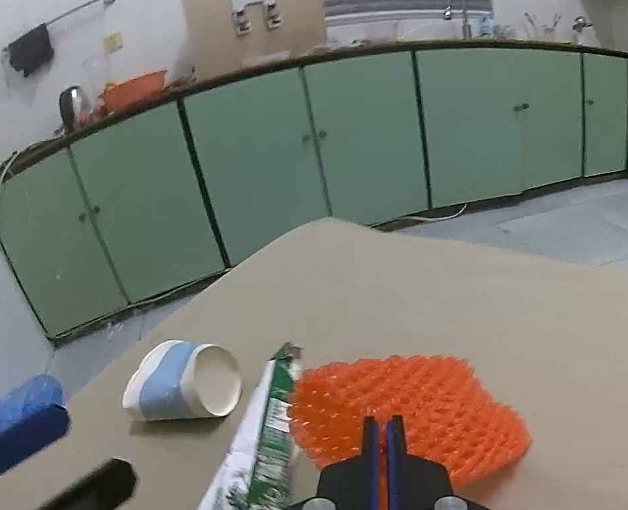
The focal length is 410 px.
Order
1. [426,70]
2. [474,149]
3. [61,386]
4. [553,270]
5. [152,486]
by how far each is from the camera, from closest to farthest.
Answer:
[152,486] → [553,270] → [61,386] → [426,70] → [474,149]

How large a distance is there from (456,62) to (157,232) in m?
1.34

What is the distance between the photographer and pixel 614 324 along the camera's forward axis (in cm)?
25.1

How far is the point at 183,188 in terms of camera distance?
145.4 centimetres

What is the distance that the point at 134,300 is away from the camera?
1566mm

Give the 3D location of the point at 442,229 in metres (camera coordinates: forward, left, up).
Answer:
(1.645, -0.527, 0.114)

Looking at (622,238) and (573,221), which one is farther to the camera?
(573,221)

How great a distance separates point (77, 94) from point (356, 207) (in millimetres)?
1348

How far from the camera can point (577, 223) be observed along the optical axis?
1486 mm

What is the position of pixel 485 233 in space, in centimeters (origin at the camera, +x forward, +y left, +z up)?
(155.1, -68.4, 10.4)

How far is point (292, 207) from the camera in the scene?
158.7cm

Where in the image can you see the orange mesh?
[414, 412]

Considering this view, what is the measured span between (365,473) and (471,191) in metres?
1.81

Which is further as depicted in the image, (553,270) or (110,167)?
(110,167)

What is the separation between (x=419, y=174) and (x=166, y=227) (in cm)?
102.8

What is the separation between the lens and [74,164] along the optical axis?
1.31 m

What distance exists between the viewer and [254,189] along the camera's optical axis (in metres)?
1.53

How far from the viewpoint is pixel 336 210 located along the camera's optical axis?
1.63 meters
